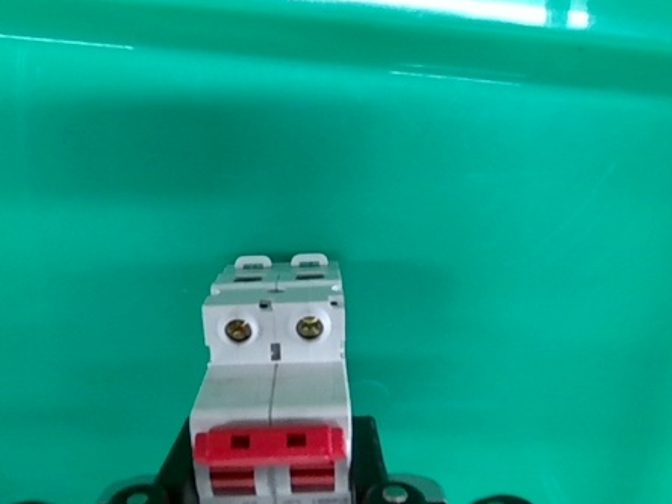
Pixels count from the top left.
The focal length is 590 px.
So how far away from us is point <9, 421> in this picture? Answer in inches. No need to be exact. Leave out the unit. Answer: 8
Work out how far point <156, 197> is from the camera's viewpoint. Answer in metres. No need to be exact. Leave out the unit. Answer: 0.18
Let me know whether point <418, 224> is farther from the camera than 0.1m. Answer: yes
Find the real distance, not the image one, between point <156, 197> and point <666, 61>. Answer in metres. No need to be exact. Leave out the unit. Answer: 0.15
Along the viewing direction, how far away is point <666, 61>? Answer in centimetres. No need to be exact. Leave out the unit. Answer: 16
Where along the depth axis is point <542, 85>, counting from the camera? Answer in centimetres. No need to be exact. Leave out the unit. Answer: 17
